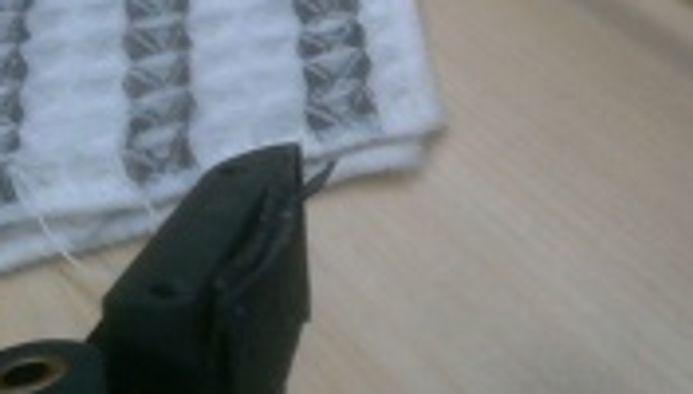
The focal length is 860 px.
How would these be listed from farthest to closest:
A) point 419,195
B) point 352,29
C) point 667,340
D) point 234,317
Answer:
point 352,29 > point 419,195 > point 667,340 > point 234,317

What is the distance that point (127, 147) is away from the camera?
0.580ft

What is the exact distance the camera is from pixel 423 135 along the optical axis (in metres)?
0.167

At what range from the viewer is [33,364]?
0.070 meters

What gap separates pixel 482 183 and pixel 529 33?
3.8cm

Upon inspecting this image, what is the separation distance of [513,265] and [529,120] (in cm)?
3.2

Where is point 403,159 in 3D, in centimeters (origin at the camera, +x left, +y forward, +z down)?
(-1.2, 16.5, -0.7)

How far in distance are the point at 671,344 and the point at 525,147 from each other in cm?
4.6

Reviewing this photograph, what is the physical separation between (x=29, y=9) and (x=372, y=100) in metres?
0.084

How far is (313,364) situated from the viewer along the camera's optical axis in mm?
147

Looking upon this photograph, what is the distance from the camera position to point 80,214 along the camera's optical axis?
0.560ft

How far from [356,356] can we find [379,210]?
28 millimetres

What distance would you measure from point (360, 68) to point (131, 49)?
5.1cm

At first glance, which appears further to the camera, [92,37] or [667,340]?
[92,37]

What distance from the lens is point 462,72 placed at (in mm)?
174

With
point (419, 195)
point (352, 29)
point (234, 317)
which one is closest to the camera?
point (234, 317)

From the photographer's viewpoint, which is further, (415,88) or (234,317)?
(415,88)

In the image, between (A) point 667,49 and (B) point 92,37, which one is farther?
(B) point 92,37

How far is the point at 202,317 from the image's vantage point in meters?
0.072

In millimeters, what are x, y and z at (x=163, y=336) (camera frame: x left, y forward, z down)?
(14, 70, 11)

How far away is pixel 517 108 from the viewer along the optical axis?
0.167m

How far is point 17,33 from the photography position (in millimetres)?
197

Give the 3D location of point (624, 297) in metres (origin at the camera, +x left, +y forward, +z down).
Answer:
(-0.048, 0.144, 0.017)
